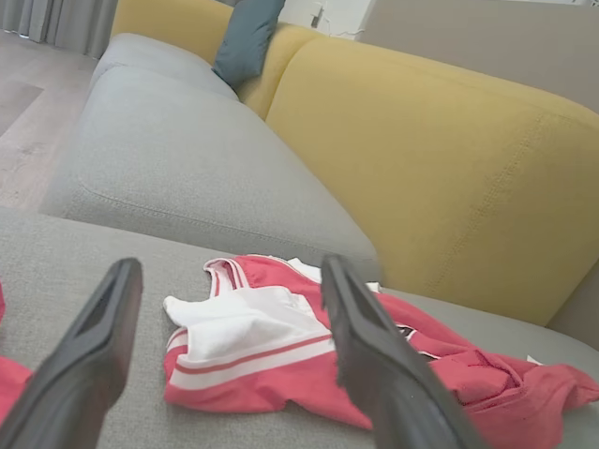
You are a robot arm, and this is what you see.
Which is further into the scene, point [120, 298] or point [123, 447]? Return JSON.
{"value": "point [123, 447]"}
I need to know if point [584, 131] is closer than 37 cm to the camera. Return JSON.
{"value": false}
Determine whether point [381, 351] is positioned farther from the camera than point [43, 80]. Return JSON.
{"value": false}
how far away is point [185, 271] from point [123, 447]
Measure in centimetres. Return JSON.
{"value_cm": 21.0}
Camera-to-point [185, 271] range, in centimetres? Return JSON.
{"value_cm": 43.0}
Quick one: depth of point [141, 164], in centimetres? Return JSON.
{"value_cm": 69.0}
